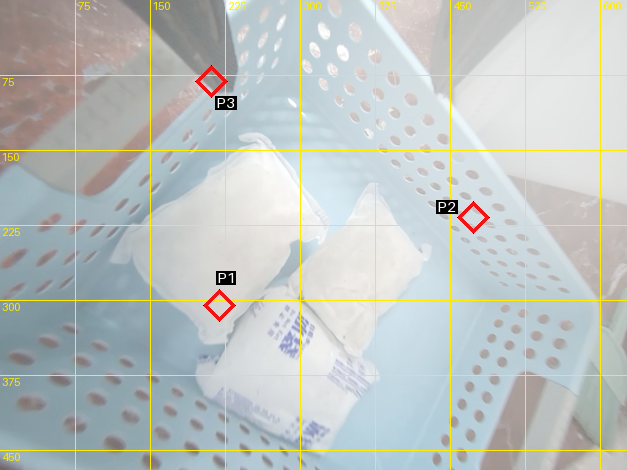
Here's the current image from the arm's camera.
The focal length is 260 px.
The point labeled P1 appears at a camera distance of 0.156 metres.
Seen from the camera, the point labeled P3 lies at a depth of 0.087 metres.
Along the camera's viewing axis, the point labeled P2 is 0.191 metres out.
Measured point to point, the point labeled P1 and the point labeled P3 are 0.110 metres apart.
